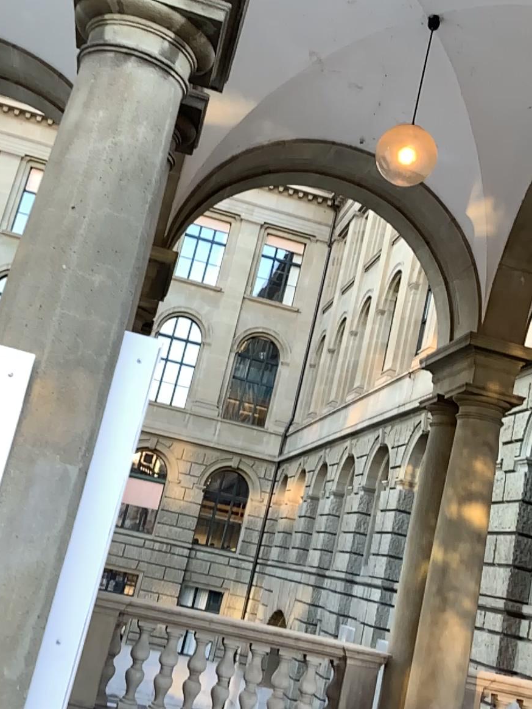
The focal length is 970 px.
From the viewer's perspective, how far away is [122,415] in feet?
10.7

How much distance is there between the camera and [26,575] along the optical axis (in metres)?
2.88

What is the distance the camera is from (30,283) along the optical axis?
2.96 m

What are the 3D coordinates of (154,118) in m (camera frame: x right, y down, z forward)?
(-0.36, -0.75, 3.09)

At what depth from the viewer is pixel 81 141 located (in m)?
3.05

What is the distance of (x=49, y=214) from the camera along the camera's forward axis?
301 centimetres

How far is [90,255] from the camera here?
301 cm

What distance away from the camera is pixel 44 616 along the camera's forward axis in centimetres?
305

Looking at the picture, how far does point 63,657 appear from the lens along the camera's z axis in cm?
326

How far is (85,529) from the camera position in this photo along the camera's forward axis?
3.04 m
